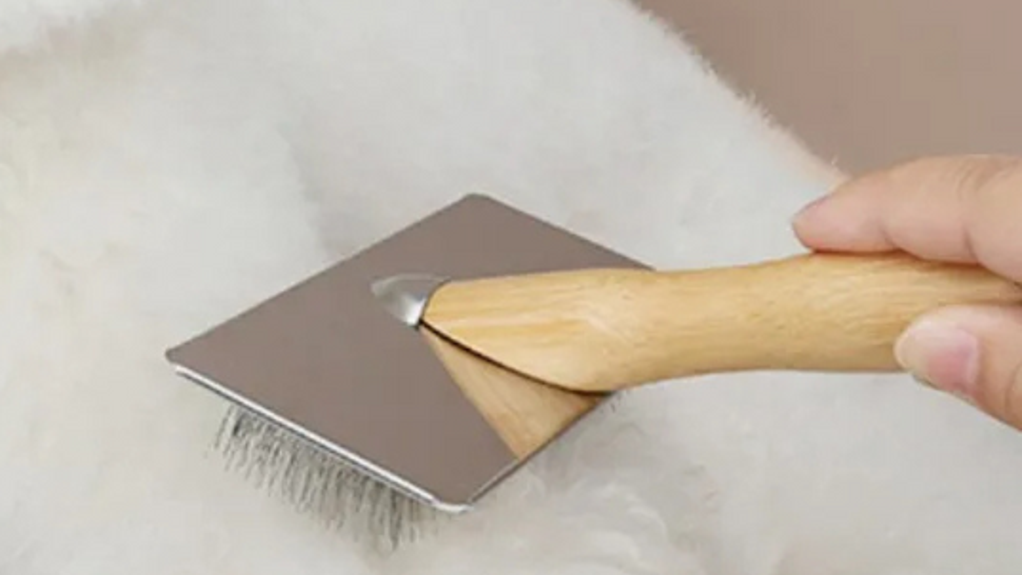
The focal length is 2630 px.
Query: So is the metal brush plate further from the camera than 9 inches, would you say? Return a boolean.
Result: True
Query: Work out how far point [611, 507] is from the camera's viewpoint.
Result: 23.6 inches
Query: camera to point [467, 336] distance pls
Result: 22.4 inches
Query: Does point [627, 549] lie beyond 37 inches of the camera? Return a boolean.
Result: False
Query: Give me the range from the camera to point [303, 467].
Result: 22.8 inches
Query: What is the Euclidean distance between the metal brush plate seen at [383, 358] and point [611, 507]?
Result: 2.8 inches
Query: How far is point [303, 467] located from point [467, 336]?
Result: 1.9 inches
